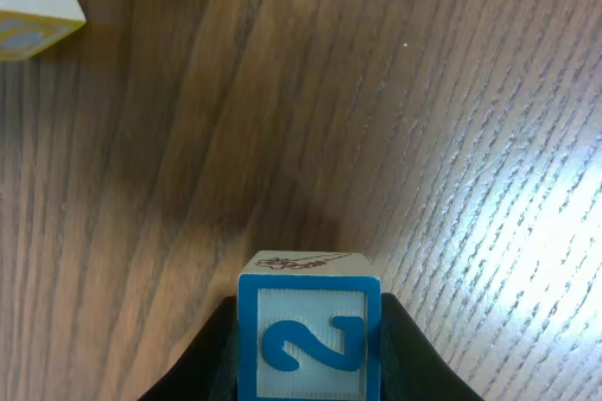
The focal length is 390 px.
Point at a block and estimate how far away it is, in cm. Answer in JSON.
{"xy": [308, 292], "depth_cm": 7.8}
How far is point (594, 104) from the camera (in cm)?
9.5
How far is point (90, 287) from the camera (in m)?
0.15
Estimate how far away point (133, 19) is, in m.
0.12
